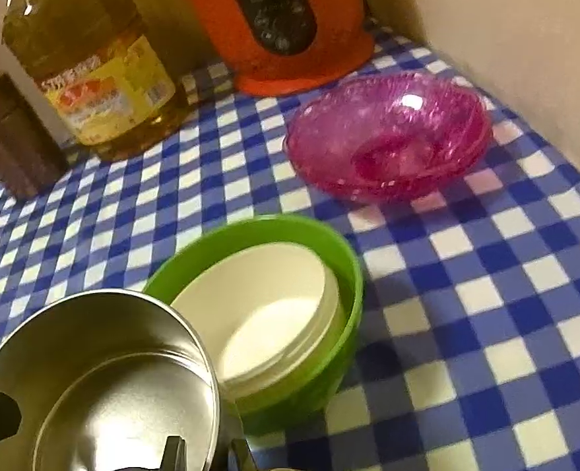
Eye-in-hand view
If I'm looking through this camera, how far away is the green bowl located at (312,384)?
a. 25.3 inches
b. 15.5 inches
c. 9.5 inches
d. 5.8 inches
c. 9.5 inches
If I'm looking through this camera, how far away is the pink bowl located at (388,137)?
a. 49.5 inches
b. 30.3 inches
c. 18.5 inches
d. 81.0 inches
c. 18.5 inches
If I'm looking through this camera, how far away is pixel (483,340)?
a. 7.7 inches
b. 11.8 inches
b. 11.8 inches
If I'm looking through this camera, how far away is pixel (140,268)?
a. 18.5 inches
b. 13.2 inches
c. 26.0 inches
a. 18.5 inches
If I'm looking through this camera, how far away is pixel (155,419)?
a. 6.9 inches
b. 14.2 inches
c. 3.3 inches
a. 6.9 inches
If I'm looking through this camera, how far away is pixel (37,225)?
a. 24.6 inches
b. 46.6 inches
a. 24.6 inches
